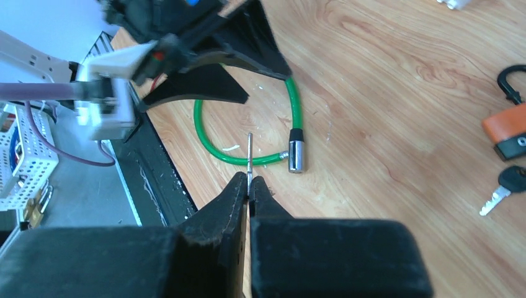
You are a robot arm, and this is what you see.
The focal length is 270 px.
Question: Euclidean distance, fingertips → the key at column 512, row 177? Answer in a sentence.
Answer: The separation between the fingertips and the key at column 512, row 177 measures 25.4cm.

